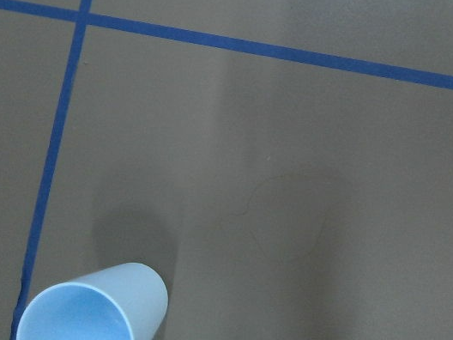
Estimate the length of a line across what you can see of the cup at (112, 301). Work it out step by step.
True size ≈ 9.6 cm
Endpoints: (32, 301), (167, 301)
Size in the image = 167 − 32 = 135 px
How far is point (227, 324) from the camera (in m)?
0.314
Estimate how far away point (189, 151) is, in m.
0.323
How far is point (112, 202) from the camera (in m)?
0.329
